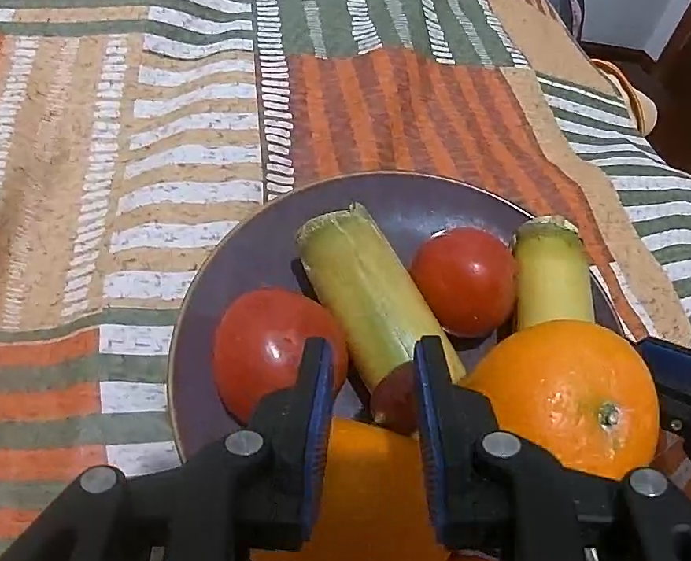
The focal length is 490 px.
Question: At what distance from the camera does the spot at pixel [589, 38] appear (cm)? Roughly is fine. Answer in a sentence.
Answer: Along the camera's viewing axis, the spot at pixel [589, 38] is 161 cm out.

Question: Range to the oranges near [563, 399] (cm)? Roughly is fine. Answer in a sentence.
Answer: In this image, the depth of the oranges near [563, 399] is roughly 11 cm.

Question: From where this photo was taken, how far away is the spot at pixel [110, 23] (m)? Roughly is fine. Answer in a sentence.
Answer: The spot at pixel [110, 23] has a depth from the camera of 0.25 m.

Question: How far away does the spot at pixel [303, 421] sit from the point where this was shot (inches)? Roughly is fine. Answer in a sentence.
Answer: The camera sees the spot at pixel [303, 421] at a depth of 4 in.

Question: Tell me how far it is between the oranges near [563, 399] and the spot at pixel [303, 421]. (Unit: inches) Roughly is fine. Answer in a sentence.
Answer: The distance of the oranges near [563, 399] from the spot at pixel [303, 421] is about 3 in.

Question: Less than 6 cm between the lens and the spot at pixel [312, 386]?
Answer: No

